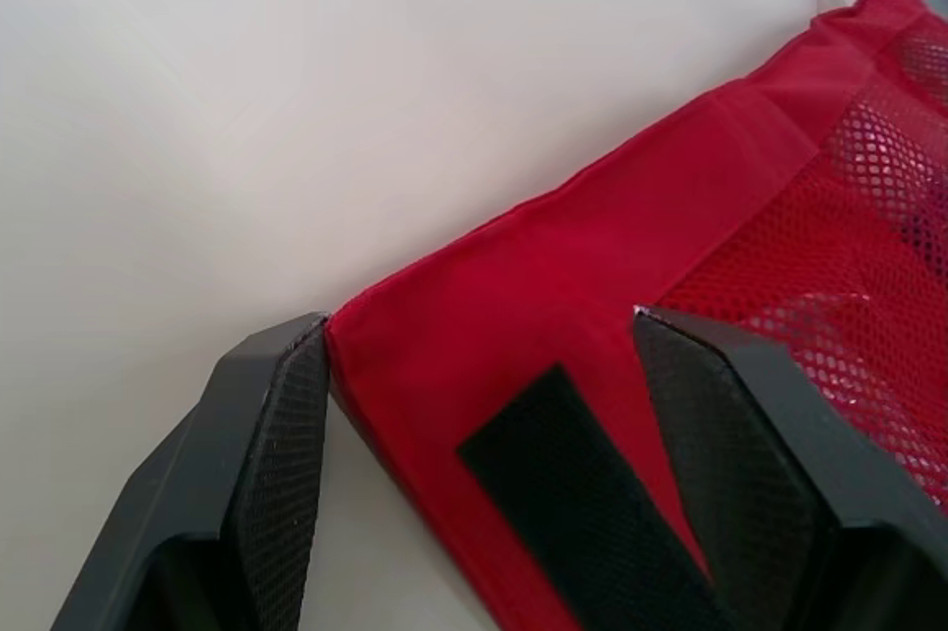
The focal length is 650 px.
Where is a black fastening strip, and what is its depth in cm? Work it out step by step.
Position in the image: (586, 533)
Endpoints: (550, 580), (656, 506)
Size in pixels = √((656 - 550)² + (580 - 506)²) = 129 px
Physical size ≈ 2.0 cm
Distance = focal length × physical size / size in pixels = 650 × 2.0 / 129 = 10.1 cm
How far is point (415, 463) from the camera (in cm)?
10.0
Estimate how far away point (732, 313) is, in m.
0.139
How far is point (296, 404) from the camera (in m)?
0.080
